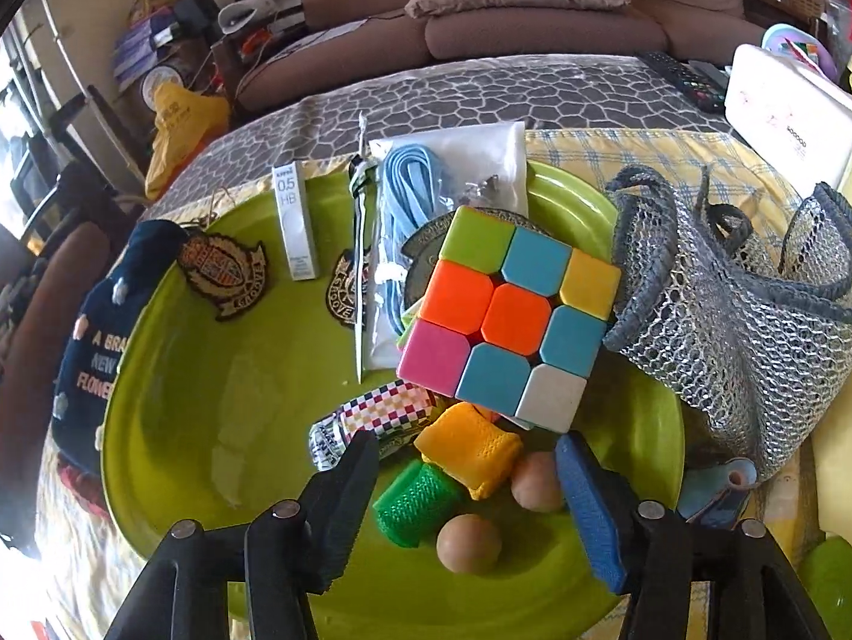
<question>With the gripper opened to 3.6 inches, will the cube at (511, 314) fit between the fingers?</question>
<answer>Yes</answer>
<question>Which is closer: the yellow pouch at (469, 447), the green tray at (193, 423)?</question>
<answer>The yellow pouch</answer>
